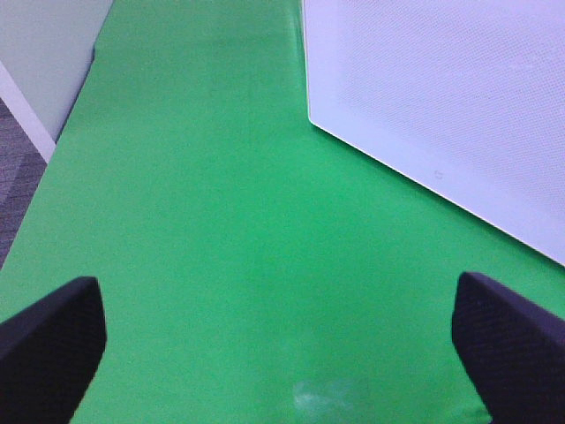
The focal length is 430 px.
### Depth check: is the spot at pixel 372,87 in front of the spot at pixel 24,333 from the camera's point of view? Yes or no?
no

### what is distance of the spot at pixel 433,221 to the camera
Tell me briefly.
Depth: 17.6 inches.

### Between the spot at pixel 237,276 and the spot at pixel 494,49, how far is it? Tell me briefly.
About 11.4 inches.

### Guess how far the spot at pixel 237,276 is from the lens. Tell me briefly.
Maybe 16.8 inches.

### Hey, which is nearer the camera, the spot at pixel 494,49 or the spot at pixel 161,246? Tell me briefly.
It's the spot at pixel 494,49.

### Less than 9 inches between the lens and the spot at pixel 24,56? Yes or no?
no

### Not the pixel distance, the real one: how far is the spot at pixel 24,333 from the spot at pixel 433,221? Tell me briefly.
That's roughly 16.3 inches.

